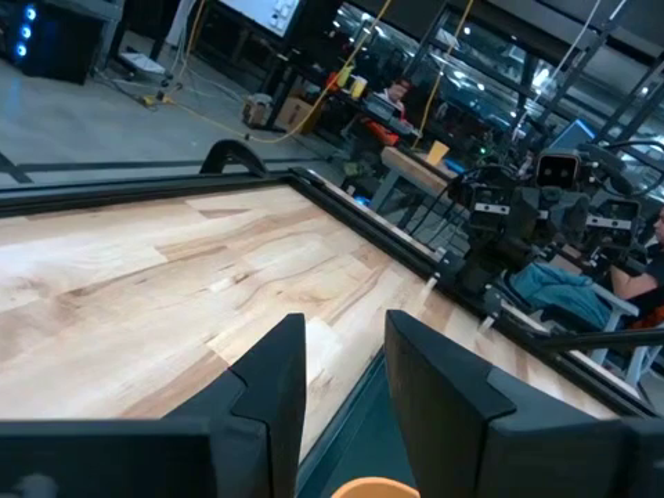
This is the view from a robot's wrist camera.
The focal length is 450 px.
distance camera to the spot at (74,277) = 337 mm
the spot at (363,353) camera range = 469 mm
the spot at (32,93) rearward offset from the spot at (132,396) = 2491 mm
more distant of the spot at (407,158) / the spot at (422,271) = the spot at (407,158)
distance from camera to the spot at (115,53) = 3916 mm
the spot at (422,271)–the spot at (363,353) distance = 331 mm
distance between the spot at (115,53) and the spot at (74,277) = 4369 mm
